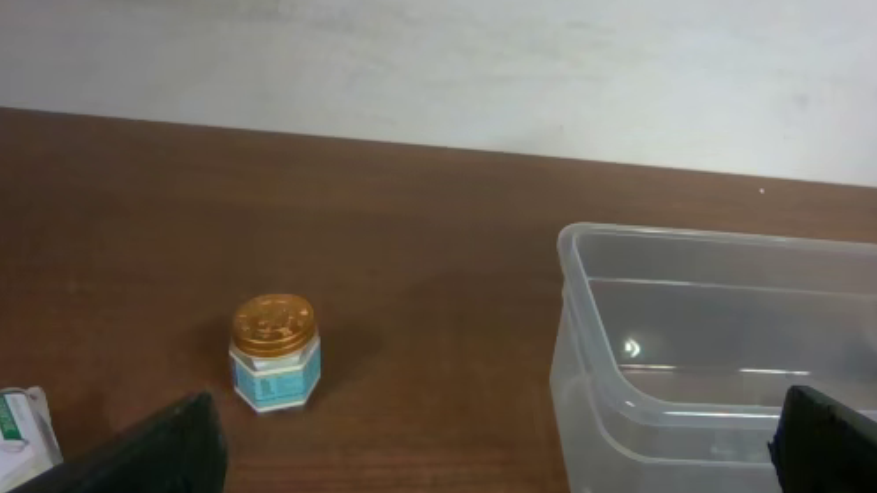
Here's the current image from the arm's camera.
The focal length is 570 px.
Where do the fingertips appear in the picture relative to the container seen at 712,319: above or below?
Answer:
below
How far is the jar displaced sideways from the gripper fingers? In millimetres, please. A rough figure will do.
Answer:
110 left
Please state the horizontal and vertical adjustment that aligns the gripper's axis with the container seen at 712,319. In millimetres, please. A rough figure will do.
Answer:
127 right; 138 down
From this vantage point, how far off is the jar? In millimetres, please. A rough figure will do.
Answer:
275
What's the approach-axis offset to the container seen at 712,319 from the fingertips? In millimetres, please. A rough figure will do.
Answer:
217
